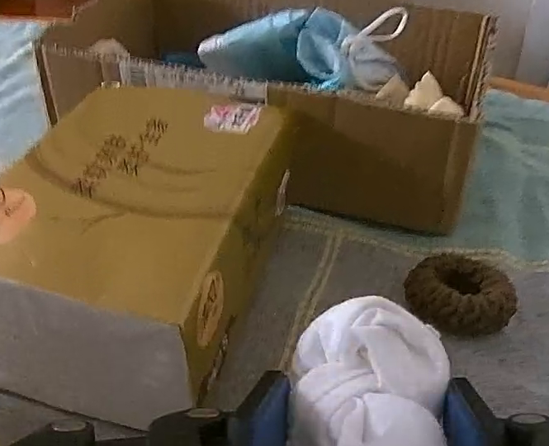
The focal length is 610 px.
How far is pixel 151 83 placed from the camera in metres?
0.274

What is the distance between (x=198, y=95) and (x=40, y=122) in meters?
0.159

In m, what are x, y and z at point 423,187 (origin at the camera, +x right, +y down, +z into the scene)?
(0.065, -0.015, 0.262)

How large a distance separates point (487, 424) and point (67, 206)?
14.7cm

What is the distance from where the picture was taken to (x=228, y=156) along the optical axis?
0.726ft

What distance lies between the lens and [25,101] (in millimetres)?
390

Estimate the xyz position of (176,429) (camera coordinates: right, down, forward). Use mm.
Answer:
(-16, 32, 93)

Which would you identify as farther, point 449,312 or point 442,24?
point 442,24

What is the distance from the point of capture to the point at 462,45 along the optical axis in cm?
34.3

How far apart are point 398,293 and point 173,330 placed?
0.118 metres

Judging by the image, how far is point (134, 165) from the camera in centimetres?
21.3

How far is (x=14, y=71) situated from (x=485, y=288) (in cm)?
37.6

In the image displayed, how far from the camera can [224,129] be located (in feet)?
0.777

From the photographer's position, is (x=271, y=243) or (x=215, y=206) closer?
(x=215, y=206)

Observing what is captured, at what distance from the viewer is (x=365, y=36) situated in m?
0.303

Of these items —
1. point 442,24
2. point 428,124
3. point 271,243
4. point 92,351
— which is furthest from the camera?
point 442,24

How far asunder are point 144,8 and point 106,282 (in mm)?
271

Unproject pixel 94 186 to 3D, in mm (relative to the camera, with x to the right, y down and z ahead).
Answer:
(-61, -13, 203)

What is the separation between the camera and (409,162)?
25.6 cm

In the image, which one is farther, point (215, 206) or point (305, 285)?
point (305, 285)

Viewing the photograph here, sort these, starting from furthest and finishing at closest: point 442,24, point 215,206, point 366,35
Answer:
1. point 442,24
2. point 366,35
3. point 215,206

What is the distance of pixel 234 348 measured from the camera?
0.225 meters
